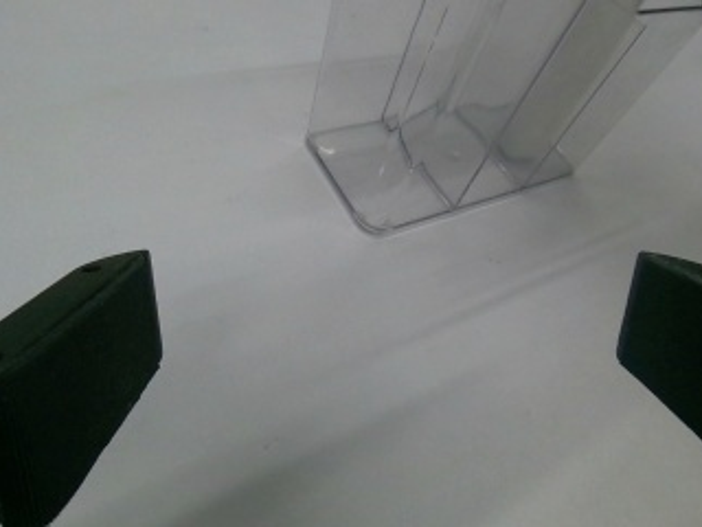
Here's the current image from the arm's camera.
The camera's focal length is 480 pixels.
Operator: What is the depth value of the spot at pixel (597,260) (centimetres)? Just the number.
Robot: 21
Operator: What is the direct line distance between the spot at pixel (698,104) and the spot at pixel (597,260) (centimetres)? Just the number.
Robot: 21
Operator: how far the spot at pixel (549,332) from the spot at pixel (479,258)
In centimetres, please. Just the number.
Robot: 4
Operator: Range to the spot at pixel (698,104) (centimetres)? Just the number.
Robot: 33
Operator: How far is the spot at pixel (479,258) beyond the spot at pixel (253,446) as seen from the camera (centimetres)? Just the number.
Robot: 6
